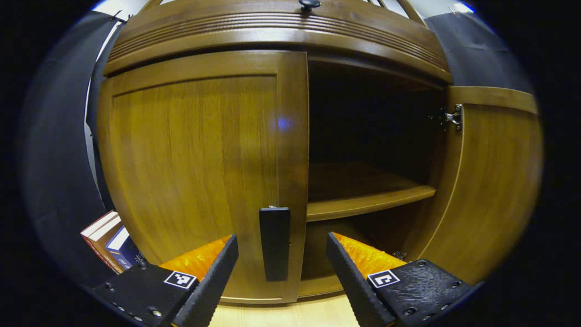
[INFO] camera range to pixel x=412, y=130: 29.9 cm.
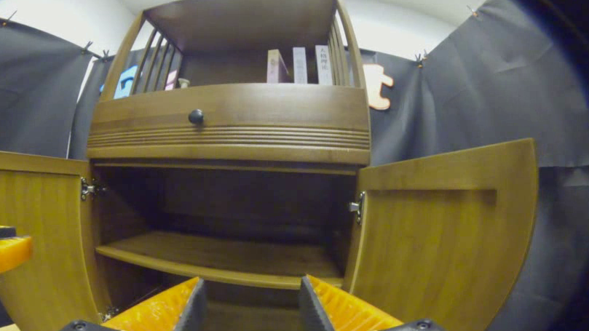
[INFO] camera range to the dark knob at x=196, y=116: 34.0 cm.
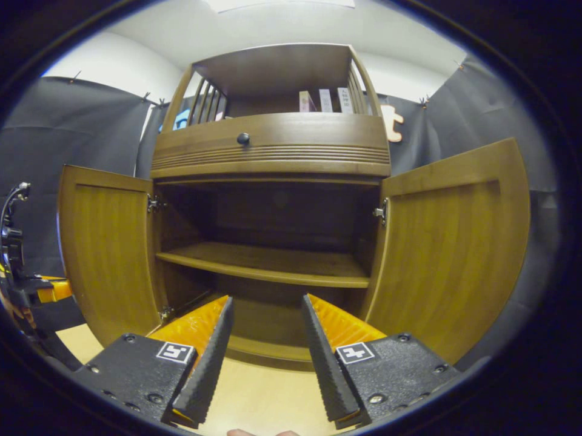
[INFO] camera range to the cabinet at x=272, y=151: 34.6 cm.
